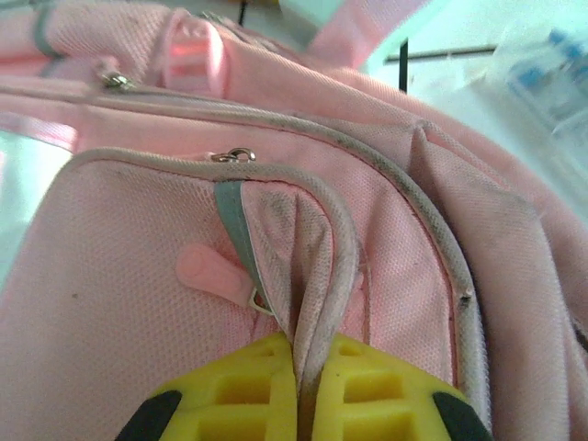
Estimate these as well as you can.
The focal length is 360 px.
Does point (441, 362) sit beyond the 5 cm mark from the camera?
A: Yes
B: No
A
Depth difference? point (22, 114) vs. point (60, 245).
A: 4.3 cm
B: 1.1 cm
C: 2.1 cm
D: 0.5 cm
A
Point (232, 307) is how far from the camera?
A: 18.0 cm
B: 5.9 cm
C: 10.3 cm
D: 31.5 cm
C
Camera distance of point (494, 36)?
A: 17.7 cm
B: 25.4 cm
A
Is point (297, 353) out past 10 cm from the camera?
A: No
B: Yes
A
